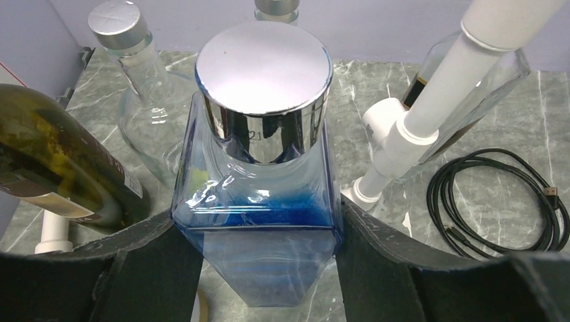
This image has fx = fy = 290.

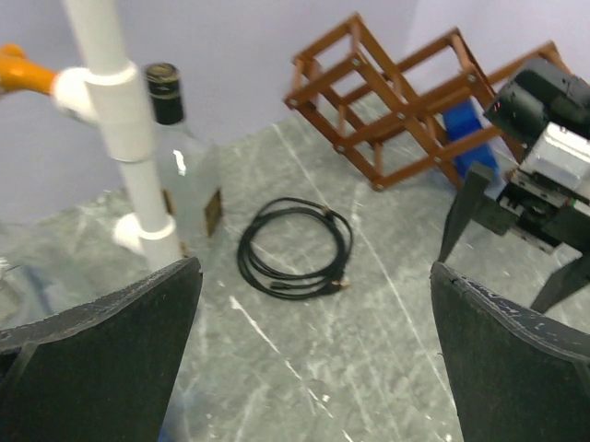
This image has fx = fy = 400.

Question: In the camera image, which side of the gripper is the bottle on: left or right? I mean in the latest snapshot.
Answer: left

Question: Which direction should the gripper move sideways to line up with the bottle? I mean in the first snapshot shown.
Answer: left

